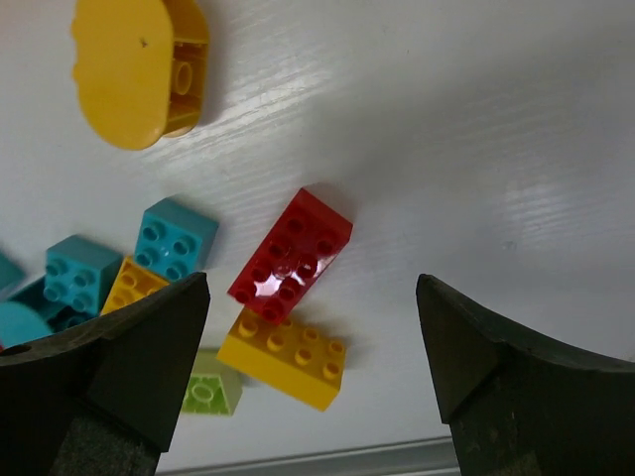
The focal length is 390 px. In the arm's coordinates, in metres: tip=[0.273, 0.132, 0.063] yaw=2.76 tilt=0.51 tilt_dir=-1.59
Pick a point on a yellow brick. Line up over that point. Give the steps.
Yellow brick: pixel (288, 356)
Where the gripper would land: (325, 254)
Gap right in the image ≈ -0.018 m
Gap up in the image ≈ -0.057 m
Image right, in the arm's axes = (cos(yaw), sin(yaw)) = (cos(2.76), sin(2.76)) = (-0.928, 0.372)
Image up, in the arm's axes = (-sin(yaw), cos(yaw)) = (-0.372, -0.928)
Move = gap right × image right + gap up × image up = -0.018 × (-0.928, 0.372) + (-0.057) × (-0.372, -0.928) = (0.038, 0.046) m
Goal = tip + move = (0.273, 0.132) + (0.038, 0.046) = (0.311, 0.178) m
Length of the move = √(0.038² + 0.046²) = 0.060 m
Lined up before moving (within 0.02 m)? 0.060 ≥ 0.02, so no
